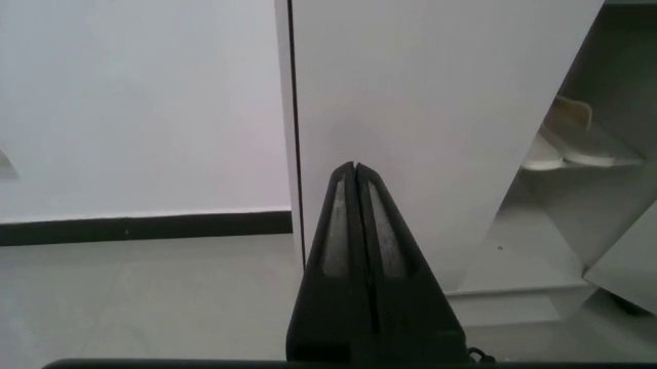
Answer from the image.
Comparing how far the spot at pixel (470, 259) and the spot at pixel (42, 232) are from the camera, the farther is the spot at pixel (42, 232).
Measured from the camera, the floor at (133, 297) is 27.0 inches away.
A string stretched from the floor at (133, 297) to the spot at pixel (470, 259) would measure 25.4 inches.
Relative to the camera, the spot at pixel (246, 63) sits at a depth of 21.2 inches.
